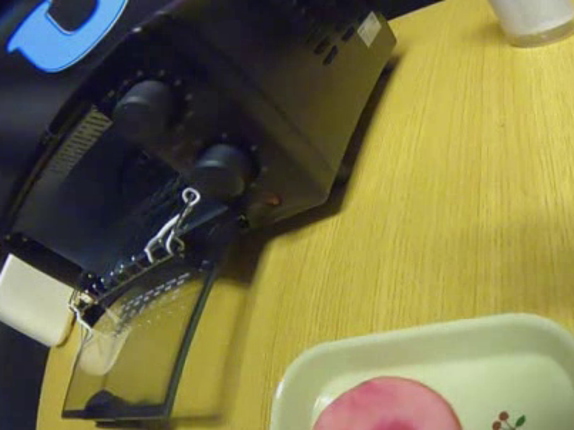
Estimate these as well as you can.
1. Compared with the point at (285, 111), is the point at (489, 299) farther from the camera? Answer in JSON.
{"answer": false}
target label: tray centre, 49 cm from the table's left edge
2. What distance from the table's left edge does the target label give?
49 cm
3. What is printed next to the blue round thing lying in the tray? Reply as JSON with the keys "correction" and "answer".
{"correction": "The round thing in the tray is pink, not blue.", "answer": "red cherries with green leaves"}
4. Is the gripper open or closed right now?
I can't tell, because the gripper's fingers aren't clearly visible in this photo.
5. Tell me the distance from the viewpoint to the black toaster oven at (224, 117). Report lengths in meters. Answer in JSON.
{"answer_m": 0.257}
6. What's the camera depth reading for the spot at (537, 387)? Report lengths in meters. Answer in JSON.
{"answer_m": 0.140}
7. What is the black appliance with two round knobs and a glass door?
A toaster oven
